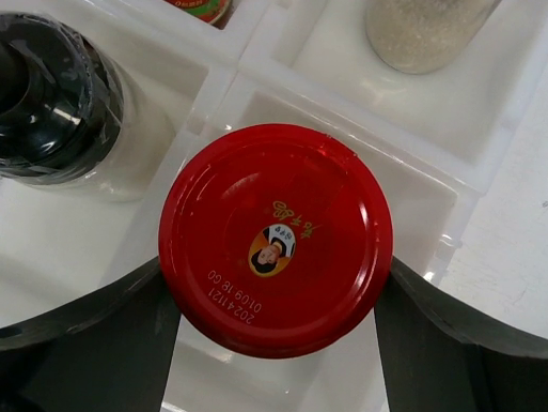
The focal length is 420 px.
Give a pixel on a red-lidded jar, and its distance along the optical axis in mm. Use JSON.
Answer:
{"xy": [276, 230], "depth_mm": 116}

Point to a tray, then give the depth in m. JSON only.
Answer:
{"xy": [471, 182], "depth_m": 0.177}

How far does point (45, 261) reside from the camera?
0.827 ft

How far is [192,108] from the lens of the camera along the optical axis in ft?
0.59

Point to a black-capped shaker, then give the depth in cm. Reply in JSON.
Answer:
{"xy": [40, 101], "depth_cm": 13.7}

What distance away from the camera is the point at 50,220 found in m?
0.25

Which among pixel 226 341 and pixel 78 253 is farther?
pixel 78 253

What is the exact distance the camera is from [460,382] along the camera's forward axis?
67 millimetres

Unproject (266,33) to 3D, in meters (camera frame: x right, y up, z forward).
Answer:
(-0.003, 0.073, 0.178)

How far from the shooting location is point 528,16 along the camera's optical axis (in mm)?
197

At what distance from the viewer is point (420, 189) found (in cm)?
18.8

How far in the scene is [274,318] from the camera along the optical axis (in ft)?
0.38

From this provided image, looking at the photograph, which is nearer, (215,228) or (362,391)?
(215,228)

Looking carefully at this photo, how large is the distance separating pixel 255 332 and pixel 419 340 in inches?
1.76

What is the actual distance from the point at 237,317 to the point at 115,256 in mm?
85

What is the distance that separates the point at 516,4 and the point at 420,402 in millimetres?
230

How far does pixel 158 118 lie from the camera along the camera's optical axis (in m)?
0.22

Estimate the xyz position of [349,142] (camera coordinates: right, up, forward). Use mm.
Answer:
(34, 28, 184)

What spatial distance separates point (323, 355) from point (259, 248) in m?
0.16

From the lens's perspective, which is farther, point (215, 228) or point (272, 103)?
point (272, 103)
